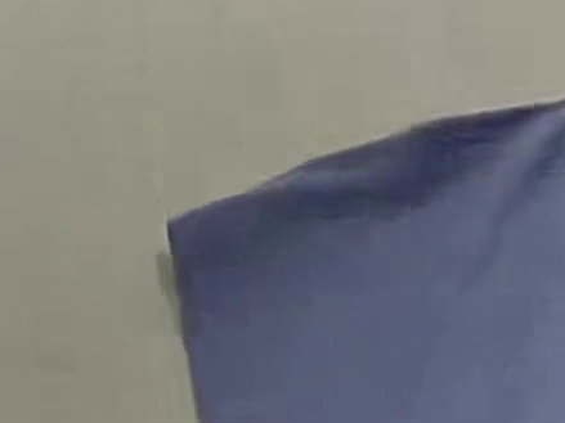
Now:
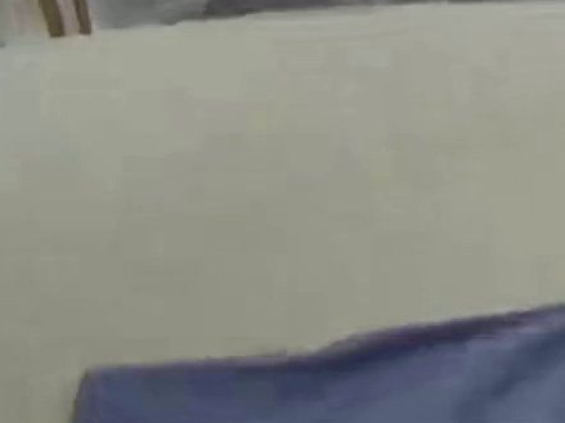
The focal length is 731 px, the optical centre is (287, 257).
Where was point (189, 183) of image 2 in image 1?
[201, 157]
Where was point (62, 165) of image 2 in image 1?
[36, 141]
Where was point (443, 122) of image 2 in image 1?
[500, 31]
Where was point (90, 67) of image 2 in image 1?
out of view
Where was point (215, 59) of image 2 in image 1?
out of view
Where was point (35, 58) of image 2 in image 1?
out of view
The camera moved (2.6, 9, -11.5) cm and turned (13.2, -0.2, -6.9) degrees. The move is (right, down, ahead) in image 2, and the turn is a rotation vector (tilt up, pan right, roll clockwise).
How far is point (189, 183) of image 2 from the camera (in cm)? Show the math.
Match in image 1: (201, 157)
Lens distortion: small
Corrected for the turn = (201, 157) rotated by (-13.2, 0.2, 6.9) degrees = (207, 316)
Disparity in y = 316 - 183 = 133 px
Pixels from centre = 316 - 257 = 59 px
Depth = (focal length * move down - pixels from centre * move ahead) / disparity = (731 * 9 - 59 * (-11.5)) / 133 = (6579 - (-678.5)) / 133 = 7257.5 / 133 = 54.6 cm
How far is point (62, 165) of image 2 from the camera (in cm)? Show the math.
Match in image 1: (36, 141)
Lens distortion: too large to triangulate
Depth by eye ≈ 59.8 cm
